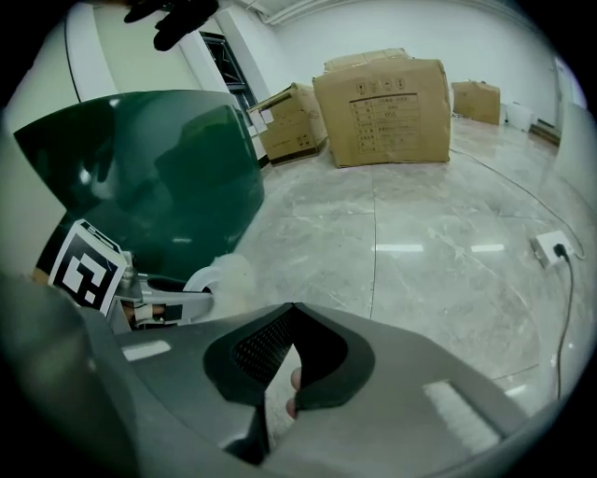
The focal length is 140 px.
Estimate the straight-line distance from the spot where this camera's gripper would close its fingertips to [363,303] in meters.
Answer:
0.196

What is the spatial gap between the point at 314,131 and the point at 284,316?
113.1 centimetres

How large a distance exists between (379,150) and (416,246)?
1.596 feet

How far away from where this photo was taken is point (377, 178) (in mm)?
493

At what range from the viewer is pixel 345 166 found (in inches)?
25.45

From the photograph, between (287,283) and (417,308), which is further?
(287,283)

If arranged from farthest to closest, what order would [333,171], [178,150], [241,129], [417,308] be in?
[333,171] > [241,129] > [178,150] > [417,308]

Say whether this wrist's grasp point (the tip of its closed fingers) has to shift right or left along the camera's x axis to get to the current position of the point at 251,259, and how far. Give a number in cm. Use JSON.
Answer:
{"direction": "left", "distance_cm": 13.7}

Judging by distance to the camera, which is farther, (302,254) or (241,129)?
(241,129)

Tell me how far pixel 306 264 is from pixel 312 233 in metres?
0.106

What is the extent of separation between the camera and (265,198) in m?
0.723

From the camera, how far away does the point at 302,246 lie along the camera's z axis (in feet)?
1.275

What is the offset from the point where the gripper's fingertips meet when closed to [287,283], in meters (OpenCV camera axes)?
(-0.015, 0.061, 0.216)

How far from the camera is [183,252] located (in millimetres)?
313

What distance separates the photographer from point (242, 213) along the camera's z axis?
21.23 inches

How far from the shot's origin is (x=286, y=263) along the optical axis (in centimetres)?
36.6

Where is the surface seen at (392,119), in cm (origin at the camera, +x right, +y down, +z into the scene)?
(37.6, -45.5, 39.9)

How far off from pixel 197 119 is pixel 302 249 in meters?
0.505

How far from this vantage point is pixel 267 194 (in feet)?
2.455

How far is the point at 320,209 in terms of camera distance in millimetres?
480

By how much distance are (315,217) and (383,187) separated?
10.71 inches

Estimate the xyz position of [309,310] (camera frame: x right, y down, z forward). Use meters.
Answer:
(0.009, 0.054, 0.094)

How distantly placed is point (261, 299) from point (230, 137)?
0.553 m

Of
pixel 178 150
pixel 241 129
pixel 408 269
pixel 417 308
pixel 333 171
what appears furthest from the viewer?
pixel 333 171

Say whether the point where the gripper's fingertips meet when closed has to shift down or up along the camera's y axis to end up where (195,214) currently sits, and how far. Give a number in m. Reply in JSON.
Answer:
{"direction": "up", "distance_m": 0.112}

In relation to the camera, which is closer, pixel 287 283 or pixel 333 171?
pixel 287 283

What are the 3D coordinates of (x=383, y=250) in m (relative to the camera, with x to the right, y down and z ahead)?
(0.197, 0.035, 0.290)
